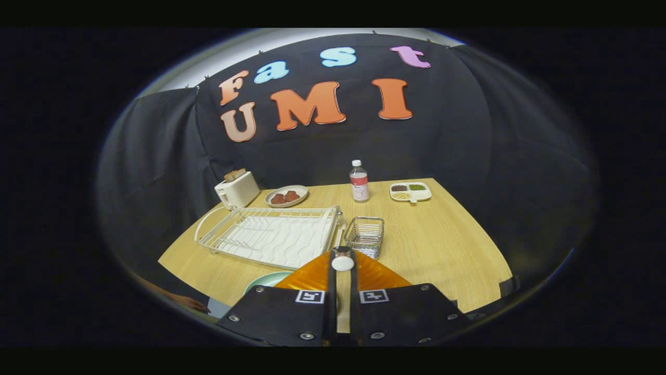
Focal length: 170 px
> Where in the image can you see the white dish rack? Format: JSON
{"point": [270, 237]}
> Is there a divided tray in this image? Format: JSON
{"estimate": true}
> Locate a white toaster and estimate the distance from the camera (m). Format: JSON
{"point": [237, 189], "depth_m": 0.650}
